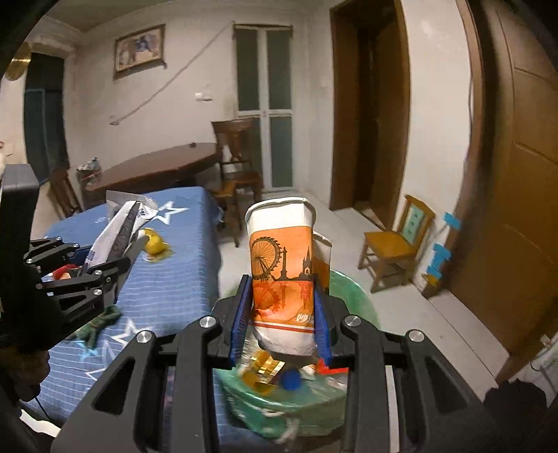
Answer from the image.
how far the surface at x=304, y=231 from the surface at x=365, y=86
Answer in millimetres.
Roughly 2125 millimetres.
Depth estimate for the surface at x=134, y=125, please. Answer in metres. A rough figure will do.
I'd estimate 1.61 metres.
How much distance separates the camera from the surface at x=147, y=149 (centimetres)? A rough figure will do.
178 centimetres, roughly.
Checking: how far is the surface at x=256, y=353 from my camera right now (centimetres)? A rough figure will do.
It's about 27 centimetres away.
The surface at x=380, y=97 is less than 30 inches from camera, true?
nope
